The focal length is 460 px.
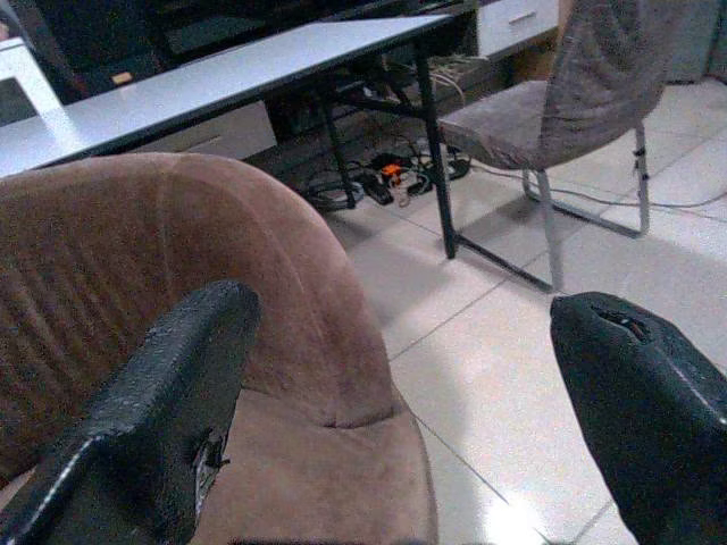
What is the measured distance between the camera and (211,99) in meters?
0.850

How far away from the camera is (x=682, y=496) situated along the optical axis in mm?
65

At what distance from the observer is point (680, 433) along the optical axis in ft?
0.210

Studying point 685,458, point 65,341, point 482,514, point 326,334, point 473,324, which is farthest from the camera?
point 473,324

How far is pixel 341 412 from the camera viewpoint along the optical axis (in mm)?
580

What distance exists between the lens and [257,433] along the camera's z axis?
24.62 inches

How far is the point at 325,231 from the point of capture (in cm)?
58.7

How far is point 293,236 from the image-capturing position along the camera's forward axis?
566 mm

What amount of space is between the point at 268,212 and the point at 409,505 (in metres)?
0.387

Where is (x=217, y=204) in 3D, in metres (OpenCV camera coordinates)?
(-0.195, -0.088, 0.607)

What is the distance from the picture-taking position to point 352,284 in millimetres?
551

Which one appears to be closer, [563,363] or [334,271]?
[563,363]

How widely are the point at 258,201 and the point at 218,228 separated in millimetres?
62

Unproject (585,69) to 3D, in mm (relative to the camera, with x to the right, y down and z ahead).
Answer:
(427, -393, 890)

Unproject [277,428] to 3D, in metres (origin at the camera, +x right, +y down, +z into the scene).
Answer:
(-0.119, 0.212, 0.624)

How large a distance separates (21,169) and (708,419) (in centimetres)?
93.2

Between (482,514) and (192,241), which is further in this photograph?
(482,514)

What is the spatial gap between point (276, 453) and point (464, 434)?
19.07 inches

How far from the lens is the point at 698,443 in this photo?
0.200ft

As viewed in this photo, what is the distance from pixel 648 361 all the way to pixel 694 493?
0.018 m

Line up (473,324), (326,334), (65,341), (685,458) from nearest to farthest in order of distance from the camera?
(685,458) < (326,334) < (65,341) < (473,324)

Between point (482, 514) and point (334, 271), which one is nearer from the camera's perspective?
point (334, 271)

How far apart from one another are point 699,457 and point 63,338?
0.750m
